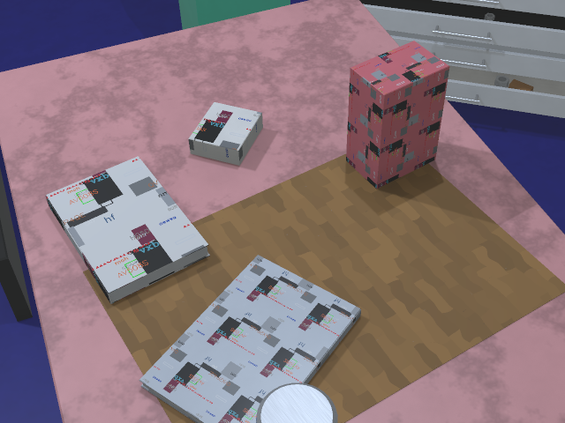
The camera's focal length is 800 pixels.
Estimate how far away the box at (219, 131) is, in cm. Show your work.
True span ≈ 7.7 cm
Edge pixels: (197, 126), (254, 140)
Apparent span = √((254 − 197)² + (140 − 126)²) = 59 px
Distance = focal length × true span ÷ apparent span = 800 × 7.7 ÷ 59 = 104.4 cm
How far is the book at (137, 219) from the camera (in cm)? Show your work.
True span ≈ 12.8 cm
Edge pixels: (80, 255), (171, 198)
Apparent span = √((171 − 80)² + (255 − 198)²) = 107 px
Distance = focal length × true span ÷ apparent span = 800 × 12.8 ÷ 107 = 95.7 cm
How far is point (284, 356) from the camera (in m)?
0.815
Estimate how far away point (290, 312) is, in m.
0.853
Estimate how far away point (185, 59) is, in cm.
120.1
